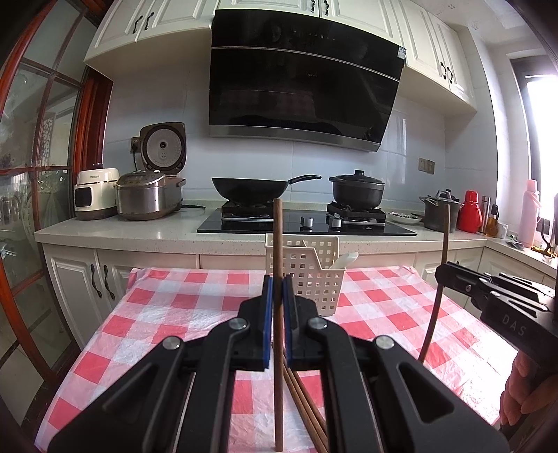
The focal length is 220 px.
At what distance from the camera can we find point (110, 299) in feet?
1.829

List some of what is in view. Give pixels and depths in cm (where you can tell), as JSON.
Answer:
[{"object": "red-checked cloth", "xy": [181, 314], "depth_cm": 36.9}, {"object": "hob", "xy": [307, 222], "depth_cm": 68.5}, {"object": "red flask", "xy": [471, 210]}, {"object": "wok", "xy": [251, 187], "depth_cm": 72.4}, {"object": "black range hood", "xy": [303, 79], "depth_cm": 78.3}, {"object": "lidded black pot", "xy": [357, 191], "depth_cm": 79.7}]

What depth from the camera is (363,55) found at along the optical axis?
27.05 inches

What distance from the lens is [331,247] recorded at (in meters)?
0.439

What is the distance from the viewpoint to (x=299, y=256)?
14.20 inches

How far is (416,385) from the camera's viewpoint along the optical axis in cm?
4.5

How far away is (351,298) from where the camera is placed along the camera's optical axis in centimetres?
46.7

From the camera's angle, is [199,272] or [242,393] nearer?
[242,393]

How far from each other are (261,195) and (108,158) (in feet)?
3.342

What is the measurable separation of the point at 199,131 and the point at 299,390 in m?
1.144

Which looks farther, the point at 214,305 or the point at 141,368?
the point at 214,305

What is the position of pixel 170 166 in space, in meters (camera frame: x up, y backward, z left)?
(0.314, -0.945, 0.534)

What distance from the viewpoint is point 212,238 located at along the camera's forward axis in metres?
0.556

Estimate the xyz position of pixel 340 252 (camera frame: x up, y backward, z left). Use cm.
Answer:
(-6.6, -59.6, -17.9)

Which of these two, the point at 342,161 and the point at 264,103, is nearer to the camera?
the point at 264,103

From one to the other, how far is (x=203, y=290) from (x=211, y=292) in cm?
2.5

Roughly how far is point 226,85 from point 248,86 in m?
0.097

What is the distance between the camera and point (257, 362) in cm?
6.4
